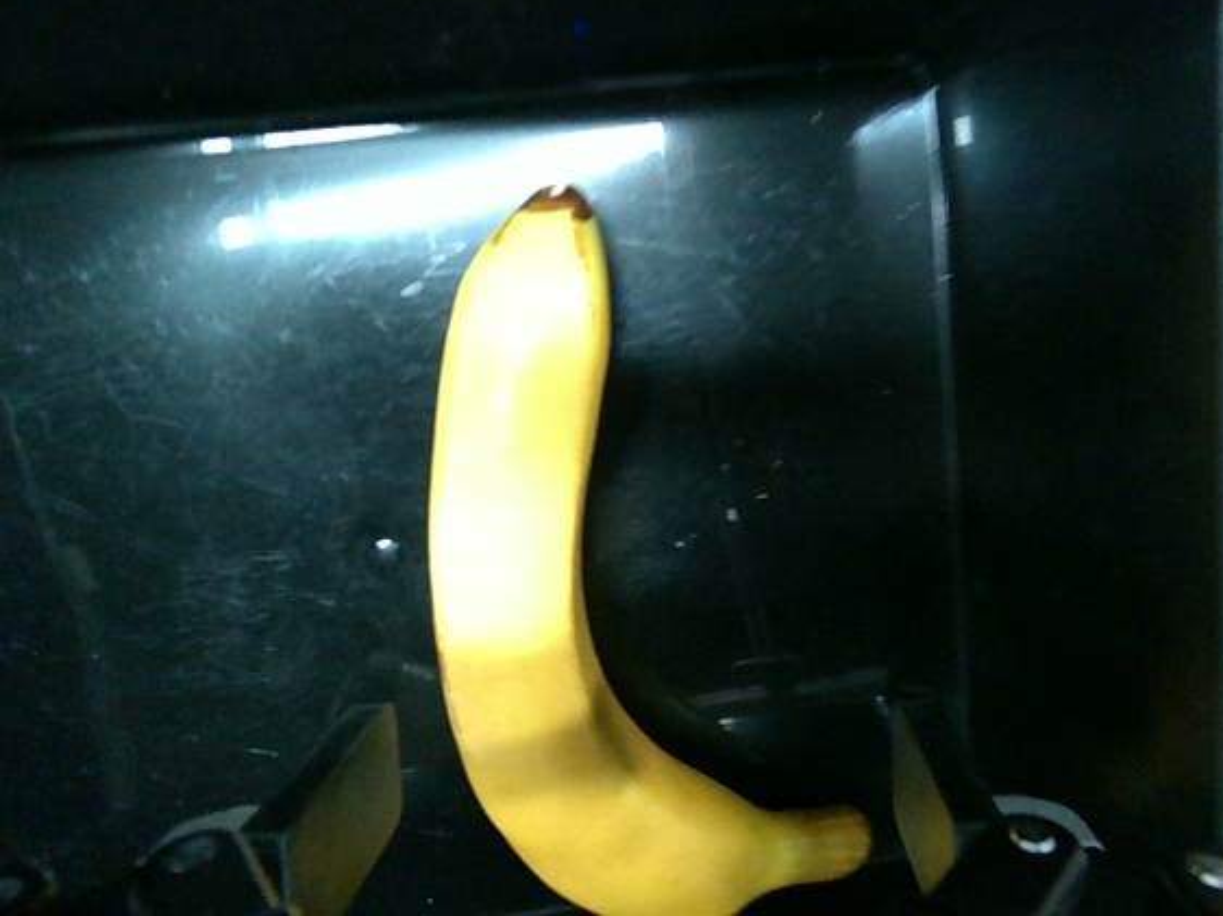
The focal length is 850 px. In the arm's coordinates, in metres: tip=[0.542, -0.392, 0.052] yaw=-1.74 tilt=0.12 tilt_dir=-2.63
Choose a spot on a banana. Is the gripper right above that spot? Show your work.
Banana: at (625, 830)
Going straight down, the gripper lands at: (646, 597)
Error right in the picture ≈ -0.007 m
Error up in the picture ≈ -0.044 m
Picture right, in the arm's axes = (cos(yaw), sin(yaw)) = (cos(-1.74), sin(-1.74)) = (-0.168, -0.986)
Picture up, in the arm's axes = (-sin(yaw), cos(yaw)) = (0.986, -0.168)
Move = error right * picture right + error up * picture up = -0.007 * (-0.168, -0.986) + (-0.044) * (0.986, -0.168) = (-0.042, 0.014) m
Target = tip + move = (0.542, -0.392) + (-0.042, 0.014) = (0.500, -0.378) m
Distance to move = sqrt((-0.042)^2 + 0.014^2) = 0.044 m
Lined up (within 0.02 m)? 0.044 >= 0.02, so no
